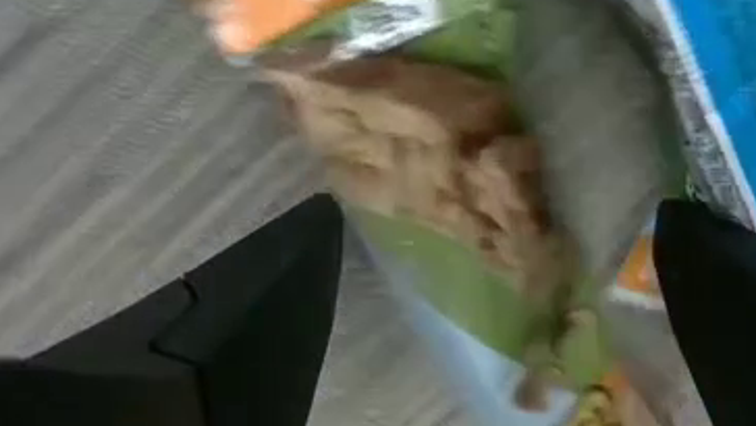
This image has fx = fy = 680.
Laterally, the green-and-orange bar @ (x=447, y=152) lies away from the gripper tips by one centimetre left.
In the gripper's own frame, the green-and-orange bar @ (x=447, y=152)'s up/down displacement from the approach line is two centimetres up.
